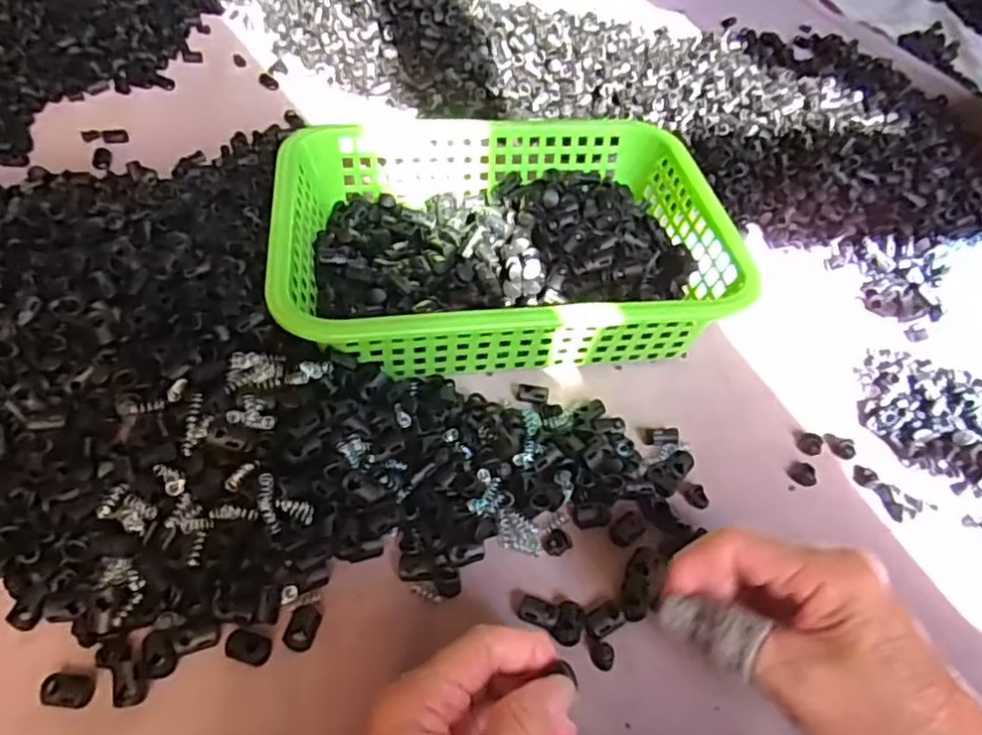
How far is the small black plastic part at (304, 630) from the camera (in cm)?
32.4
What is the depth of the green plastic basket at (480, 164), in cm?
47.0
